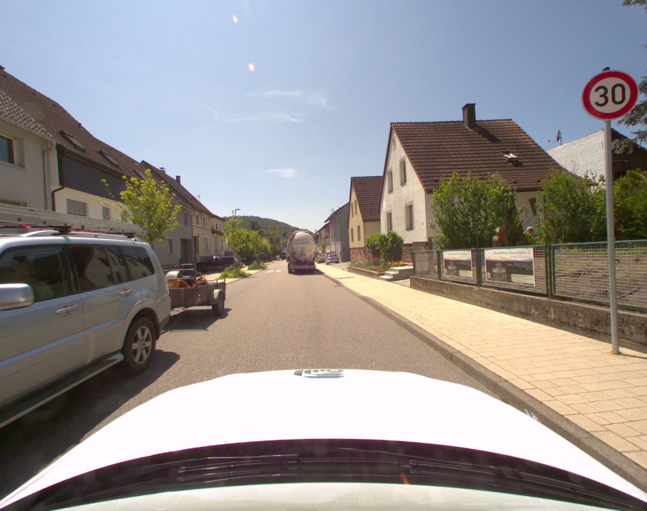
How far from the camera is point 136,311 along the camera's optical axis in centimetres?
410

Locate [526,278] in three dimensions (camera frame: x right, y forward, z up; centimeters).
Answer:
(381, 585, -43)

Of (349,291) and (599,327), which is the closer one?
(599,327)

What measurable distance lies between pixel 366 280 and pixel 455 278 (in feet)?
25.2

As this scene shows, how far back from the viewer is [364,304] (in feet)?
30.4

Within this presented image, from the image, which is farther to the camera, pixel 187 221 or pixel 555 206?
pixel 187 221

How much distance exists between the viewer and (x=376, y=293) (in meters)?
11.0

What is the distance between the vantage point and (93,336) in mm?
3184

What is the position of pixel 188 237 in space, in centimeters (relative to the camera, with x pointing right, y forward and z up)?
(-1417, 3151, 181)

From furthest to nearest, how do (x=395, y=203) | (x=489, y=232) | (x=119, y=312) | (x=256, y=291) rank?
(x=395, y=203)
(x=256, y=291)
(x=489, y=232)
(x=119, y=312)

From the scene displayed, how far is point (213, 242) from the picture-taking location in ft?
138

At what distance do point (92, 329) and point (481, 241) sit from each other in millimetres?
11273

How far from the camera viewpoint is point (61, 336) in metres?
2.82

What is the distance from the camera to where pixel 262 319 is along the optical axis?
7.34 m

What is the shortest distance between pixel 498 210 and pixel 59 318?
1149cm

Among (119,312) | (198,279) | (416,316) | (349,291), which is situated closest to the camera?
(119,312)

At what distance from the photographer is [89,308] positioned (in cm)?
315

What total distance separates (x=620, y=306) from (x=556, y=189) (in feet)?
25.9

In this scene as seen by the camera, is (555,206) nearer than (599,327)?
No

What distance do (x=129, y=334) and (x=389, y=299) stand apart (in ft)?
23.0

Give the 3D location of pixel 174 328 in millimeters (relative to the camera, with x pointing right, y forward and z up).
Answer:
(-2547, 5152, -1221)

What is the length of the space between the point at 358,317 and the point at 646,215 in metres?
10.1

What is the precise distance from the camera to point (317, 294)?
11.9 meters
